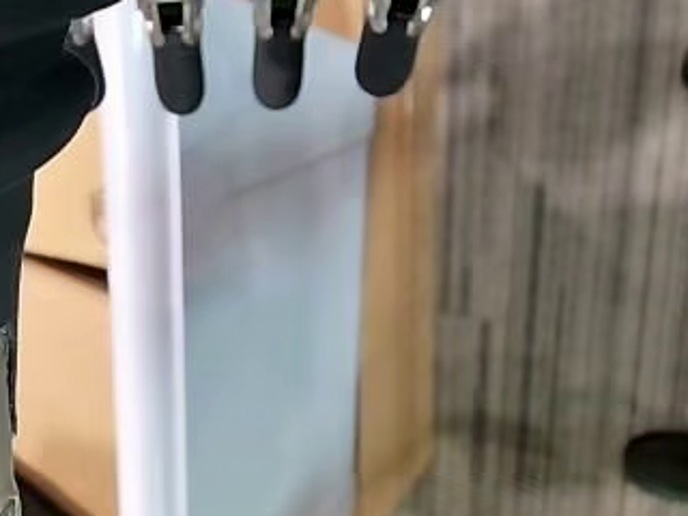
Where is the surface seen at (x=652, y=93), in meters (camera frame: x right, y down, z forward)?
(0.249, -0.137, 0.599)

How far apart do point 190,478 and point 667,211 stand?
0.47 meters

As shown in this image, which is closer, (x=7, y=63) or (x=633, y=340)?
(x=7, y=63)

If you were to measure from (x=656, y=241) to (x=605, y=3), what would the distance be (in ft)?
0.67

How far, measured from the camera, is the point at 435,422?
752mm

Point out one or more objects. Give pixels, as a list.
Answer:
- box wall (224,293)

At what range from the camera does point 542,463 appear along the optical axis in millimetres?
712

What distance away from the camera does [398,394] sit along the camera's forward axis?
65.7cm

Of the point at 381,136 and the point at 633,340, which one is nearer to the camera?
the point at 381,136

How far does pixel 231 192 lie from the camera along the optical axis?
0.33 meters

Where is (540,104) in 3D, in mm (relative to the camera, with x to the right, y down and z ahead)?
(172, -138, 632)

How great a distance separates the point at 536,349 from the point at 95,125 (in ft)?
1.60

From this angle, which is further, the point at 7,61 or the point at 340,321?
the point at 340,321

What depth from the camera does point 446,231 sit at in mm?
696

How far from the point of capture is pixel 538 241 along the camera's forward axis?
663 mm

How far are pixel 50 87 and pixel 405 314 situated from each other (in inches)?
23.43

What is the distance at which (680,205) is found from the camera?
0.61 metres

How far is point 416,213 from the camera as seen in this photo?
2.149 ft
